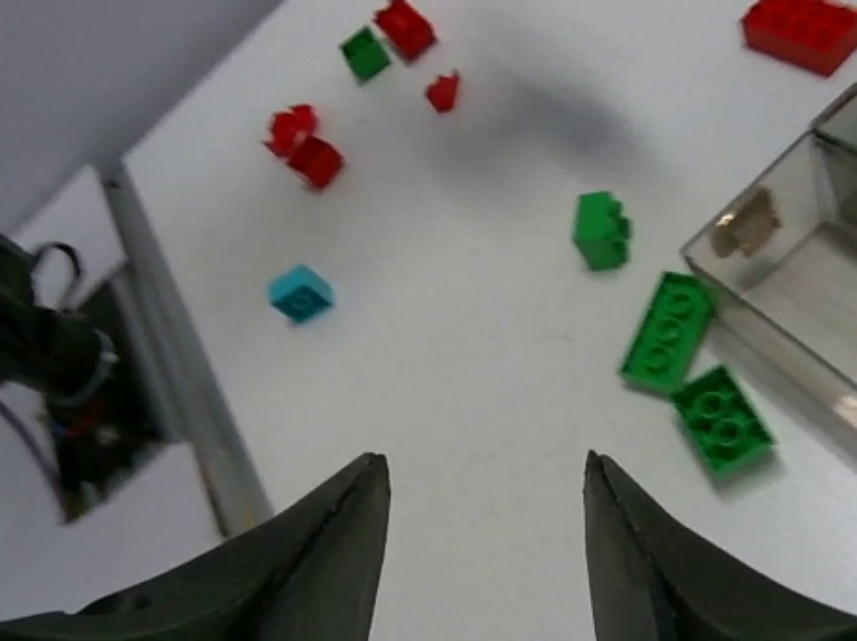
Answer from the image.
<question>If the frame were rotated by two half-turns, where would the red lego at pixel (812,32) sit relative to the green square brick at pixel (603,227), right or left?</question>
<answer>right</answer>
<question>A bar sliding in from the left side of the image would reach which one last, the green square brick at pixel (603,227) or the red lego at pixel (812,32)?</question>
<answer>the red lego</answer>
<question>Reading the picture upward from its lower edge, which comes last, the green square brick at pixel (603,227) or the red lego at pixel (812,32)?</question>
<answer>the red lego</answer>
